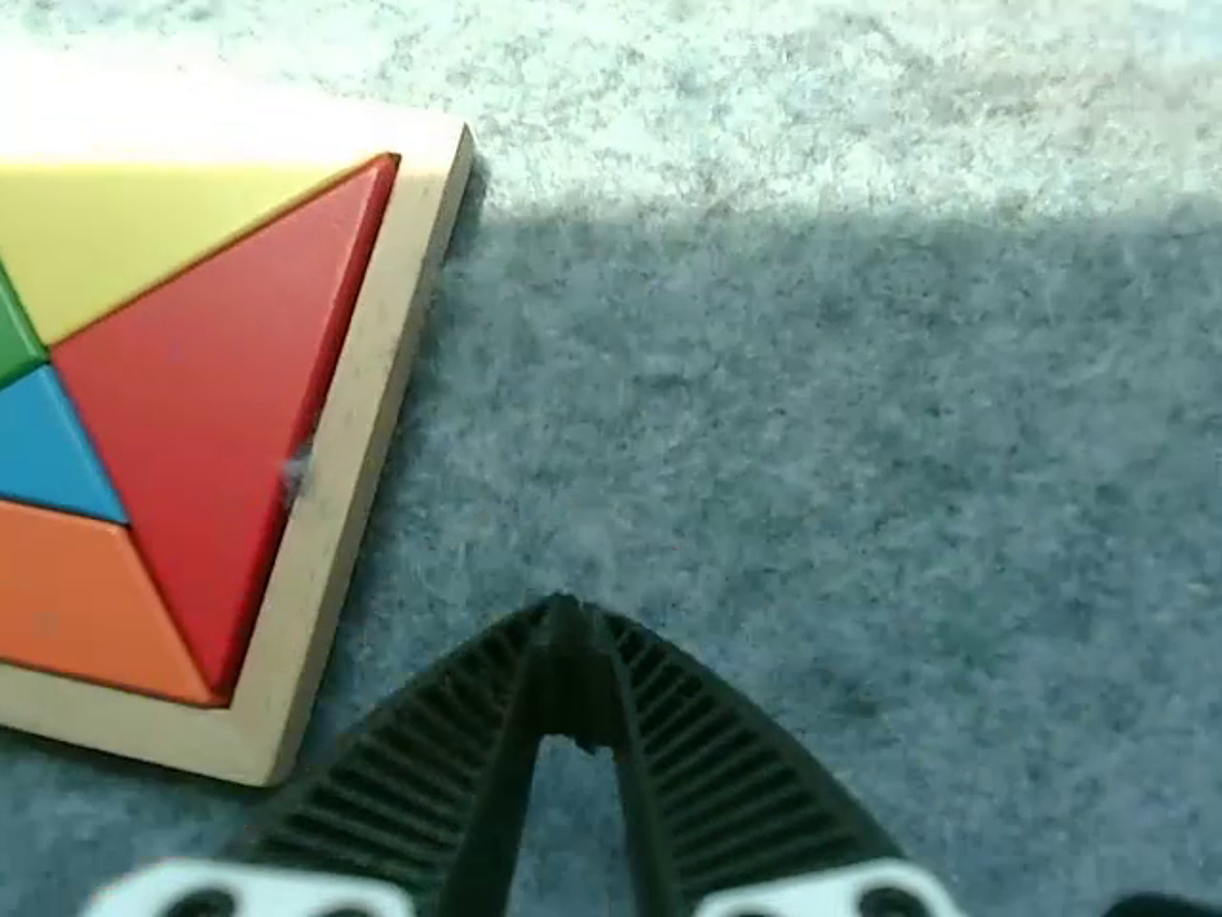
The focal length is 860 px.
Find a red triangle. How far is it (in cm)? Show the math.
Pixel: (197, 386)
Edge pixels: (57, 346), (312, 427)
Size in the image = √((312 - 57)² + (427 - 346)²) = 268 px
True size ≈ 4.8 cm
Depth = focal length × true size / size in the image = 860 × 4.8 / 268 = 15.4 cm
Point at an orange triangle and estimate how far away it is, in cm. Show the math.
Pixel: (83, 612)
Edge pixels: (90, 679), (123, 530)
Size in the image = √((123 - 90)² + (679 - 530)²) = 153 px
True size ≈ 2.4 cm
Depth = focal length × true size / size in the image = 860 × 2.4 / 153 = 13.5 cm
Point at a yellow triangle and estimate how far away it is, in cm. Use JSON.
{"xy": [90, 234], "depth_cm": 15.3}
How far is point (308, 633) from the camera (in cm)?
13.6
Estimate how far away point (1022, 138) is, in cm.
16.0
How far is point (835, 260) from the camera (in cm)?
15.6
